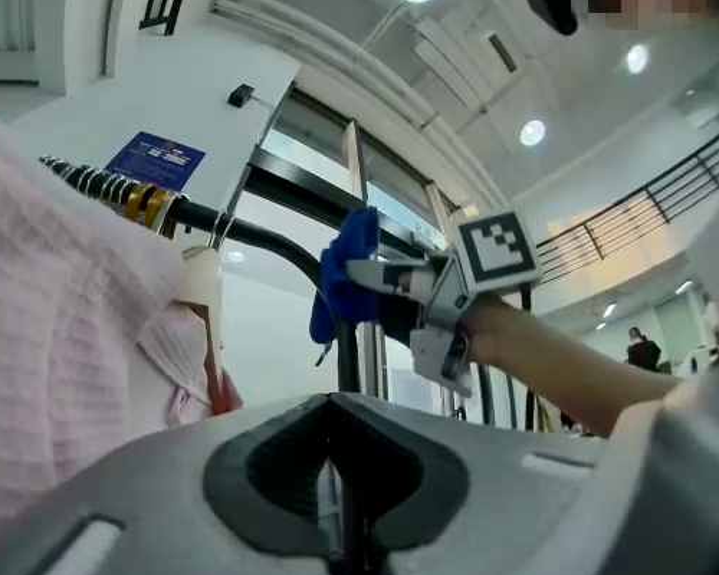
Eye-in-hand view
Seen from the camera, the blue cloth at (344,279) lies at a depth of 23.3 centimetres.
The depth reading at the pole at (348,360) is 22.4 centimetres.
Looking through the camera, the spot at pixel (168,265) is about 6.6 centimetres away.
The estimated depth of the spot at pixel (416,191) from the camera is 301.6 centimetres.
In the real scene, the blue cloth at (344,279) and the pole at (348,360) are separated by 8.7 centimetres, point to point.
